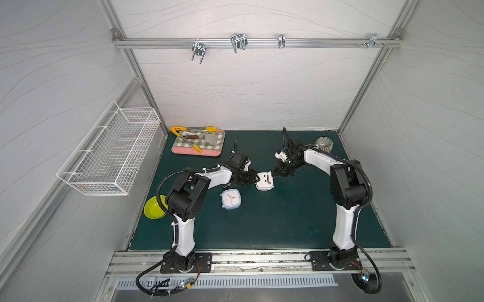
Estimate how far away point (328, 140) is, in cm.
111.5
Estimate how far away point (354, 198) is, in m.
0.552
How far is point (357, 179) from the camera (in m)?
0.561
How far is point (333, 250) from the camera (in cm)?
67.2
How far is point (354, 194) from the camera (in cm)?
55.0
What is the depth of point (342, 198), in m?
0.548
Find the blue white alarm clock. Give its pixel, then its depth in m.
(231, 199), 0.895 m
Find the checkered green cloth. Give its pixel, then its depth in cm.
(220, 145), 114.4 cm
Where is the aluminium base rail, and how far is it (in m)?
(400, 263), 0.763 m
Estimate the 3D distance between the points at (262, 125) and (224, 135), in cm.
26.6
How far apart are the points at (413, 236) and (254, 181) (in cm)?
68.4
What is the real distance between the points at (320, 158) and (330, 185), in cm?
11.0
